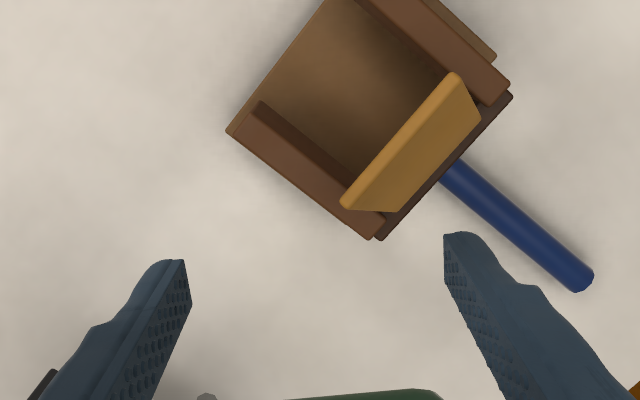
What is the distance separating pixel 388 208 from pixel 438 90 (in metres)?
0.08

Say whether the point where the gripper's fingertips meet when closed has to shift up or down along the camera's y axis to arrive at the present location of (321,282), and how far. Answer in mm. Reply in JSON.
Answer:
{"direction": "down", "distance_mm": 38}

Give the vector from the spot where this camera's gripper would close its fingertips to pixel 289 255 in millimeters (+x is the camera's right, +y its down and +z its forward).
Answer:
(-20, 17, 208)

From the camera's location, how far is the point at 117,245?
0.37 meters

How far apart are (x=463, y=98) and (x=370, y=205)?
57 millimetres

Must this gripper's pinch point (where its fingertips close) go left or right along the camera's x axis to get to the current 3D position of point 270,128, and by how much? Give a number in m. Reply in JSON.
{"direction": "left", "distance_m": 0.023}

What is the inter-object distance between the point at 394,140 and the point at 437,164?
0.234 ft

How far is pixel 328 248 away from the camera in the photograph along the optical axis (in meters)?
0.37

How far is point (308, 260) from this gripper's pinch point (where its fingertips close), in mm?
211

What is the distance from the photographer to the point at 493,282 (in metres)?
0.13

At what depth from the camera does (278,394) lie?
1.351 ft

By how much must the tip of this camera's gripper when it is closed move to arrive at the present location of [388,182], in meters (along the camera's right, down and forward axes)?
(0.030, -0.029, 0.050)

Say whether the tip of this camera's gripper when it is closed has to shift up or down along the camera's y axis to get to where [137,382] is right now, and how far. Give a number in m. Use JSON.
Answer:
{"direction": "down", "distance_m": 0.019}

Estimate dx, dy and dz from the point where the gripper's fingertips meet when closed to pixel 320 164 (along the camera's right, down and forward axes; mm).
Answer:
(2, -40, 100)

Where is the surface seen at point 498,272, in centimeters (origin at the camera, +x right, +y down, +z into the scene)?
(4.6, 1.9, 13.5)

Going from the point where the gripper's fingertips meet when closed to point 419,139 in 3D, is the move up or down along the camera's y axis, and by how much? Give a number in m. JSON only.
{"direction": "up", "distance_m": 0.046}

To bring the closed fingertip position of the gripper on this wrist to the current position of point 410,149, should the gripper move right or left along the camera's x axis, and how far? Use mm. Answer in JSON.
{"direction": "right", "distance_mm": 37}

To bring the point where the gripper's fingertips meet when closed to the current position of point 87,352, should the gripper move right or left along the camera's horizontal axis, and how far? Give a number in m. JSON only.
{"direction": "left", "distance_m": 0.051}

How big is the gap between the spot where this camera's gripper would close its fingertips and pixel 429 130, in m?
0.08

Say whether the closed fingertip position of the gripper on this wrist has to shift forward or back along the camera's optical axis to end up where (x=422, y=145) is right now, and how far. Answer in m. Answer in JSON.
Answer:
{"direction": "forward", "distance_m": 0.047}
